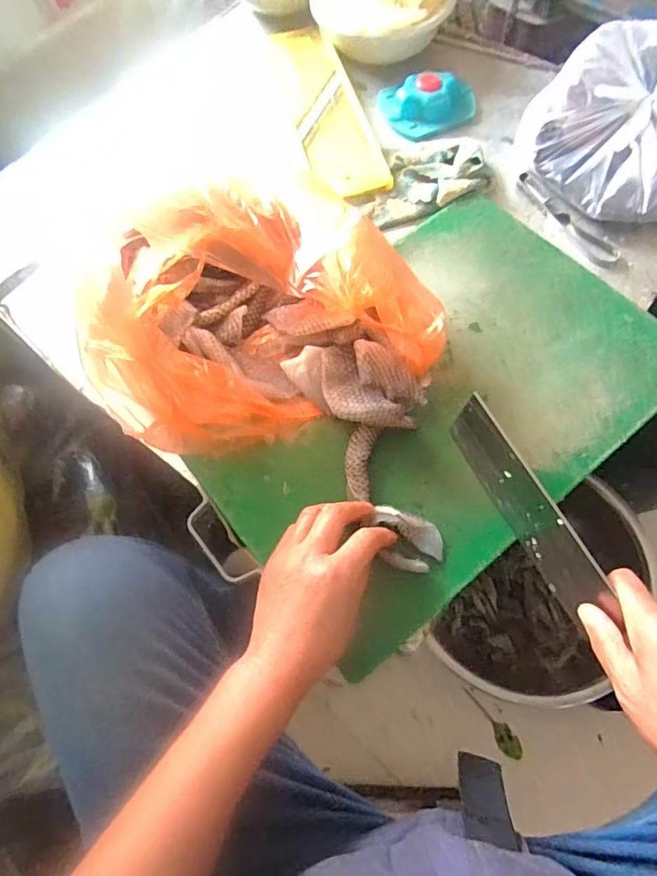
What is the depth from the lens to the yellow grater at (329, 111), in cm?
71.3
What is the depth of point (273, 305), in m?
0.417
